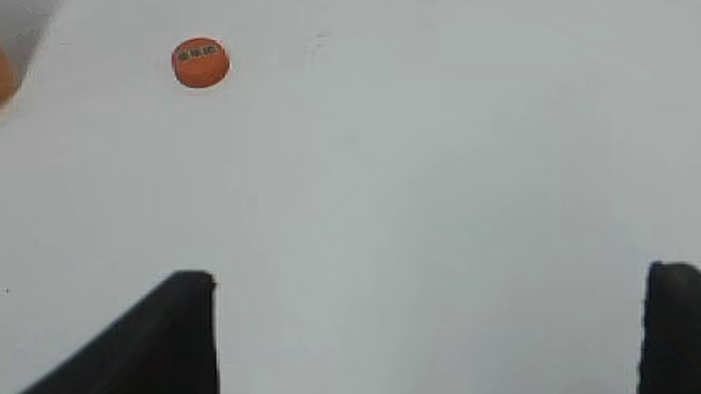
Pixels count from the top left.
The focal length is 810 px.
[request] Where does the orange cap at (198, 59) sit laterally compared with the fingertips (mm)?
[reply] 124 mm to the left
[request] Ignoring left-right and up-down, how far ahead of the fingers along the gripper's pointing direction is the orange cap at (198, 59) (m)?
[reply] 0.339 m
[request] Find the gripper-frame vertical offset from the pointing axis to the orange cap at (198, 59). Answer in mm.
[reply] 63 mm down
